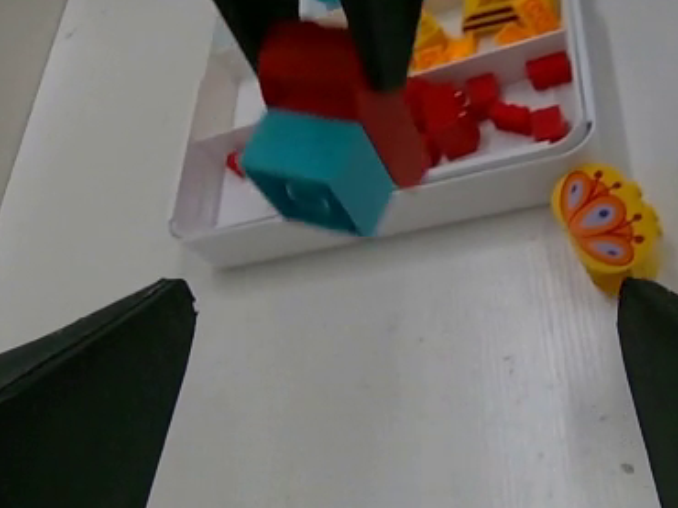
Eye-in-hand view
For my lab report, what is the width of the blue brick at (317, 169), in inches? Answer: 1.6
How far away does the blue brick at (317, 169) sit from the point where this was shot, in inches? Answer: 7.1
